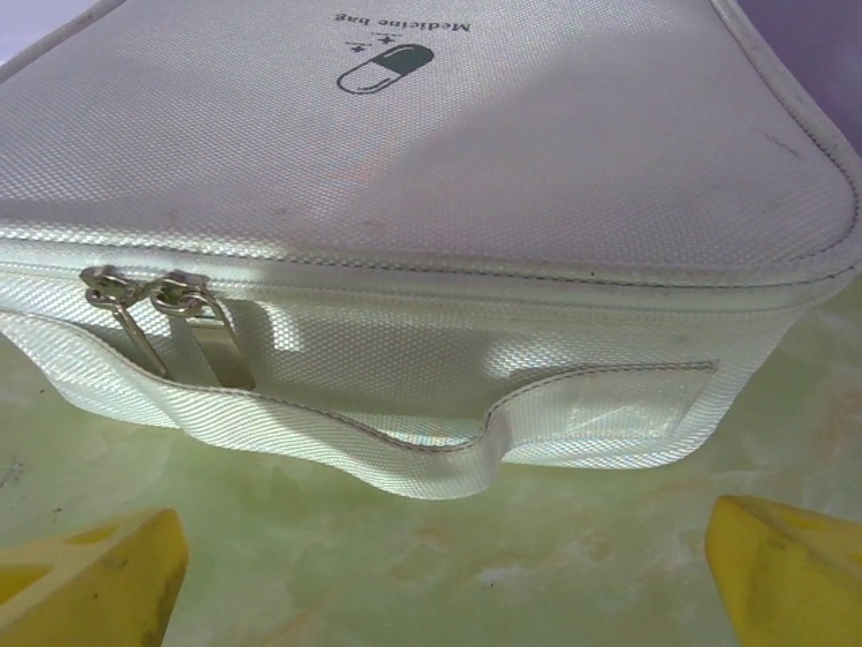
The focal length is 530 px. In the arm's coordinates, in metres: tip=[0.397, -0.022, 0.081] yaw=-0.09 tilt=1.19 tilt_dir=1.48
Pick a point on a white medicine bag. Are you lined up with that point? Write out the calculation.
White medicine bag: at (431, 202)
Spot straight below the gripper: (449, 631)
Error right in the image ≈ -0.001 m
Error up in the image ≈ 0.062 m
Image right, in the arm's axes = (cos(yaw), sin(yaw)) = (cos(-0.09), sin(-0.09)) = (0.996, -0.090)
Image up, in the arm's axes = (-sin(yaw), cos(yaw)) = (0.090, 0.996)
Move = error right * image right + error up * image up = -0.001 * (0.996, -0.090) + 0.062 * (0.090, 0.996) = (0.005, 0.062) m
Goal = tip + move = (0.397, -0.022) + (0.005, 0.062) = (0.402, 0.040) m
Distance to move = sqrt(0.005^2 + 0.062^2) = 0.062 m
Lined up (within 0.02 m)? 0.062 >= 0.02, so no
